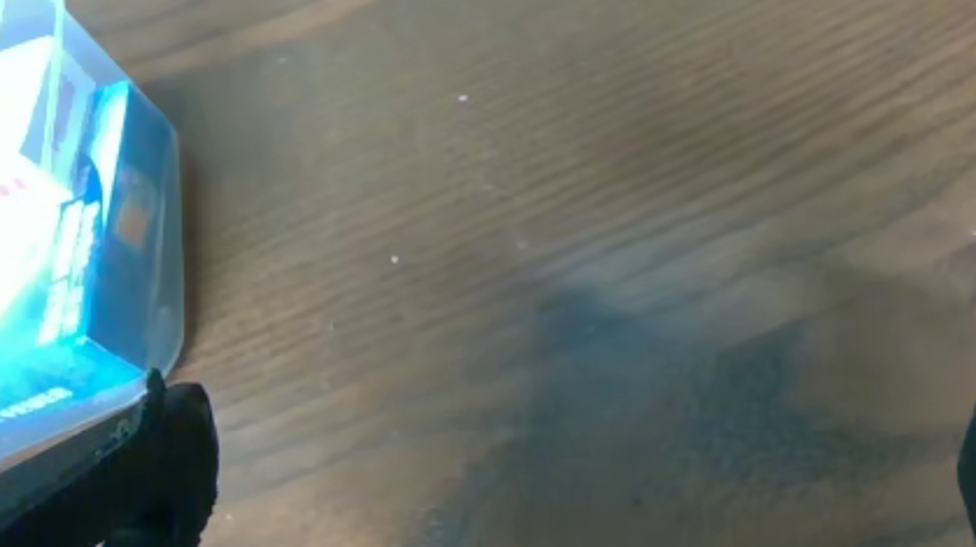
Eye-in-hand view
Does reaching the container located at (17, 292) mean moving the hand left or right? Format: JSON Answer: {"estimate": "left"}
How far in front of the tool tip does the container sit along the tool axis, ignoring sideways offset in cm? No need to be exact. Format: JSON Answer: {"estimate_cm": 10}
